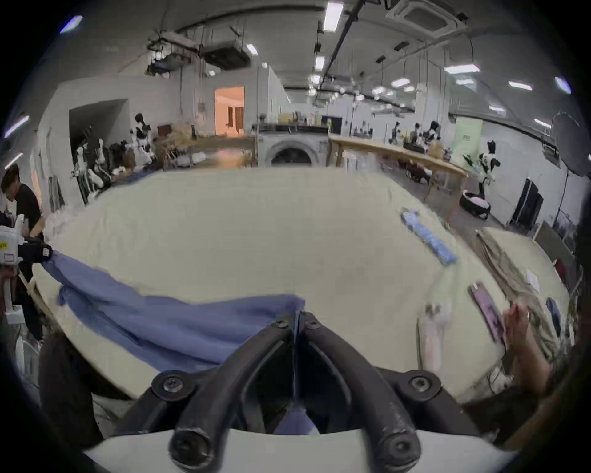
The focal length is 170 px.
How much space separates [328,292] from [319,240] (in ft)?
0.485

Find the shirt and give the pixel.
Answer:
(178, 323)

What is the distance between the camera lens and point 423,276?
315 millimetres

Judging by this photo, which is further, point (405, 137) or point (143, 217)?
point (405, 137)

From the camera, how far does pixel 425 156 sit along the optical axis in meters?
1.433

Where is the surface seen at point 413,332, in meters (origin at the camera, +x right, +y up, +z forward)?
(0.189, -0.154, 0.212)

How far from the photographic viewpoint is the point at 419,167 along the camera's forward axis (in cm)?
308.3

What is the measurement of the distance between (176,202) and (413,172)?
4.262 metres

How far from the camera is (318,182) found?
2.462 feet

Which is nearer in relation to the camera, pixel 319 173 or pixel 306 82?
pixel 319 173

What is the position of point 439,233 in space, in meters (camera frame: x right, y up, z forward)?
(0.490, 0.010, 0.467)

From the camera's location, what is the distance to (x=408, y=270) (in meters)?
0.331

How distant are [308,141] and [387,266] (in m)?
1.264

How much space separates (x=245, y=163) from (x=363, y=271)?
1718 millimetres

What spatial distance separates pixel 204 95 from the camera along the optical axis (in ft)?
13.916

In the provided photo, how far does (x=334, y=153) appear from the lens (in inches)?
53.34

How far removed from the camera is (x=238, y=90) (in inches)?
174.45
